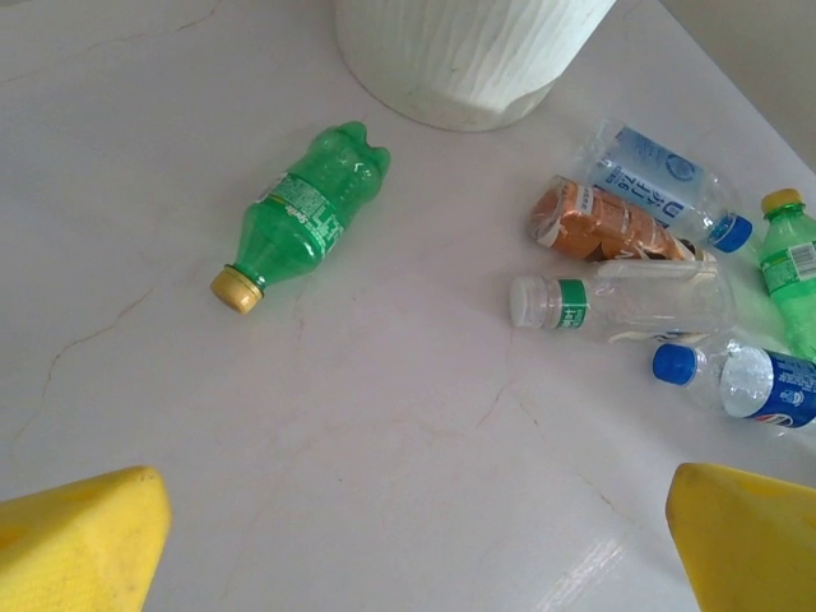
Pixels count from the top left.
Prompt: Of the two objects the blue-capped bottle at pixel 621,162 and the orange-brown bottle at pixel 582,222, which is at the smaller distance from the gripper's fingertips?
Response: orange-brown bottle

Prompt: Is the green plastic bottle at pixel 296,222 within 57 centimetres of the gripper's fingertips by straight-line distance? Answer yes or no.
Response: yes

